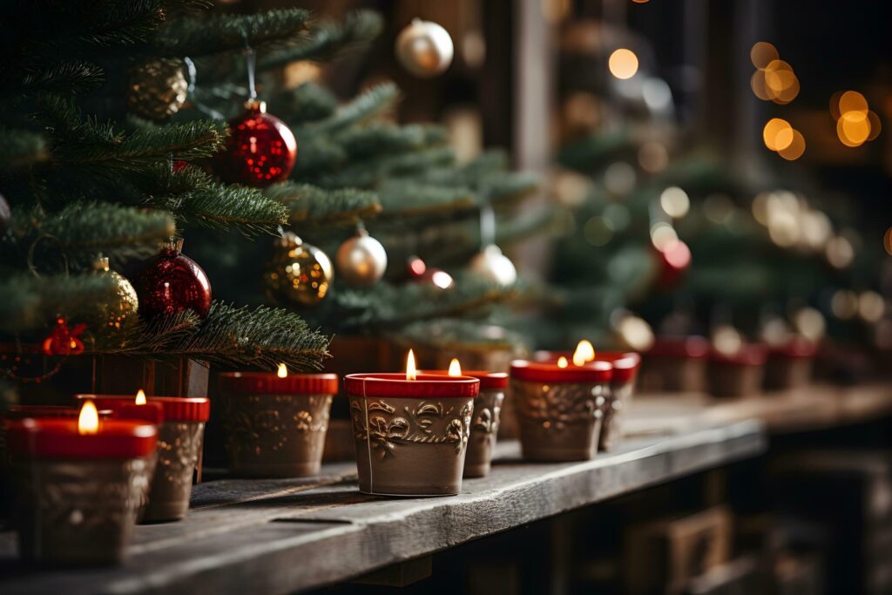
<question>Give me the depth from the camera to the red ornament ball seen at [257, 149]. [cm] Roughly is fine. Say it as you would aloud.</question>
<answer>One hundred thirty-four centimetres</answer>
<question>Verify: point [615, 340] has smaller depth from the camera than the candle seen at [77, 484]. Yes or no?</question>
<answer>No</answer>
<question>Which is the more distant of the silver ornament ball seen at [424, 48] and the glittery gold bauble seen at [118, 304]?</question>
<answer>The silver ornament ball</answer>
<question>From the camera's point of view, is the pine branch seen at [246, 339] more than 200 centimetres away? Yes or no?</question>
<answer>No</answer>
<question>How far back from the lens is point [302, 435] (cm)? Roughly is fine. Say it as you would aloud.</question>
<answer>One hundred thirty-four centimetres</answer>
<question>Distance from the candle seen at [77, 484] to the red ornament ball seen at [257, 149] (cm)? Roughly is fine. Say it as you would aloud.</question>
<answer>Thirty-nine centimetres</answer>
